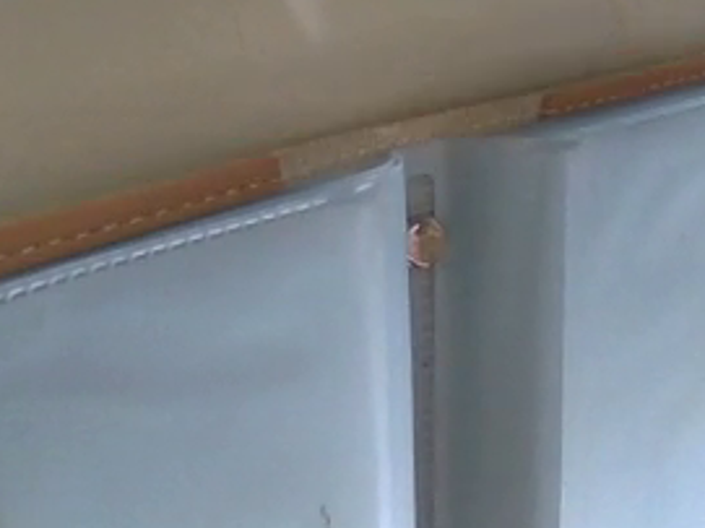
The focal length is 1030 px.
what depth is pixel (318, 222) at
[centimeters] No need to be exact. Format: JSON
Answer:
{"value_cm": 11}
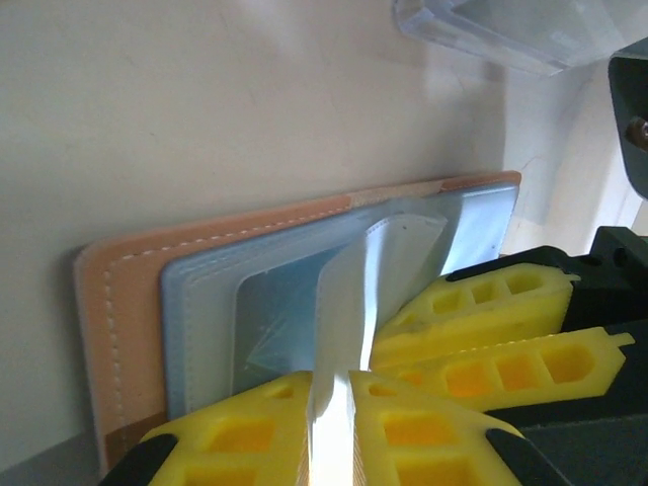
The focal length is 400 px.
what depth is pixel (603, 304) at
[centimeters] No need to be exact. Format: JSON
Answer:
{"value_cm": 11}
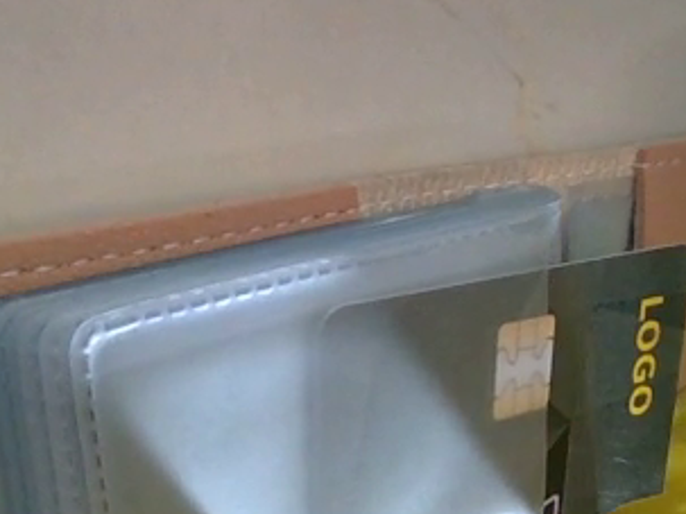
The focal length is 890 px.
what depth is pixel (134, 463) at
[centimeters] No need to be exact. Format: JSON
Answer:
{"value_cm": 7}
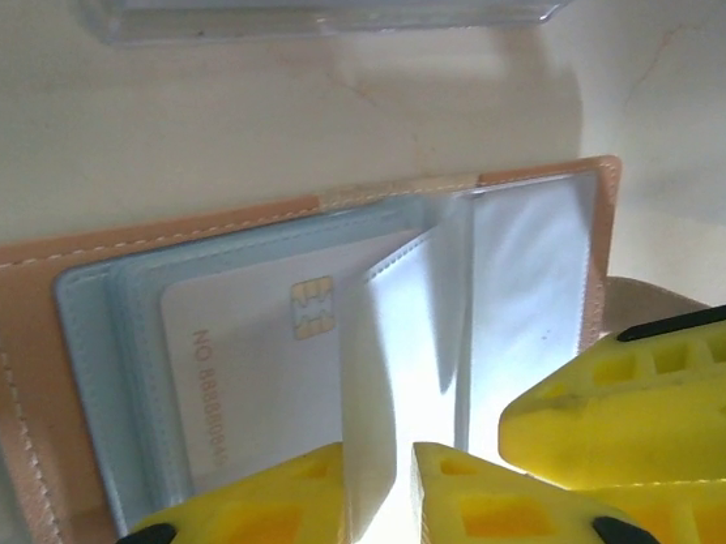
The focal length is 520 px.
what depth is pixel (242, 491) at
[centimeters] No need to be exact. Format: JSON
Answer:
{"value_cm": 7}
